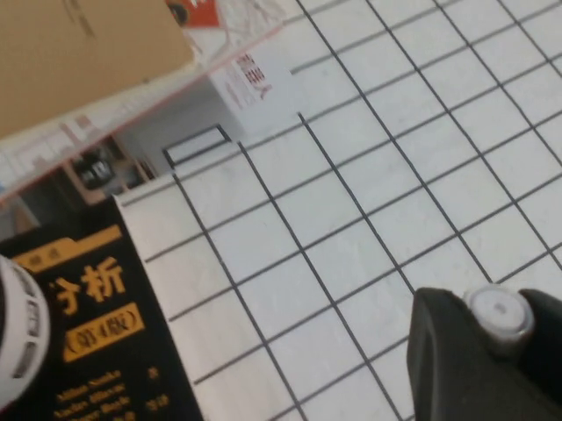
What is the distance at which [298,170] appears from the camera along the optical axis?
32.4cm

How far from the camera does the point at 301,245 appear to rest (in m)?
0.315

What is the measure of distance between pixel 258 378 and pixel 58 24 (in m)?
0.238

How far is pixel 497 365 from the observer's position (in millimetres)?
79

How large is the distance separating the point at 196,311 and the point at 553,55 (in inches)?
11.78

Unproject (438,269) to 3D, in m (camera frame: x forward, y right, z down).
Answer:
(0.316, 0.096, 0.031)

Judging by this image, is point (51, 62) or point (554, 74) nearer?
point (51, 62)

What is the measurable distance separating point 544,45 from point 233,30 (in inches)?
8.55

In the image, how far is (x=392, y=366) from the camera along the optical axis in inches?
11.93

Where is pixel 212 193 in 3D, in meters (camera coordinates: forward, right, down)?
(0.315, -0.037, -0.014)

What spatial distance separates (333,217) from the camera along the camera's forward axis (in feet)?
1.038

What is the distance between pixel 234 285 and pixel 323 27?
18.7cm

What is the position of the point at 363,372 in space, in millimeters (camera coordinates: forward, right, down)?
(300, 49, 87)

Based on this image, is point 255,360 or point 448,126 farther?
point 448,126

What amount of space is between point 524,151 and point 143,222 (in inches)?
9.55

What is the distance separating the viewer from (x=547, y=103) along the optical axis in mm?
358

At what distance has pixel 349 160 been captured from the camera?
1.083 feet

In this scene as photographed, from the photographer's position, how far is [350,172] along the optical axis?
0.327 meters

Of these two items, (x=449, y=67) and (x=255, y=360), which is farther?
(x=449, y=67)

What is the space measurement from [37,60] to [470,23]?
11.23 inches

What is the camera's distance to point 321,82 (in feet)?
1.138
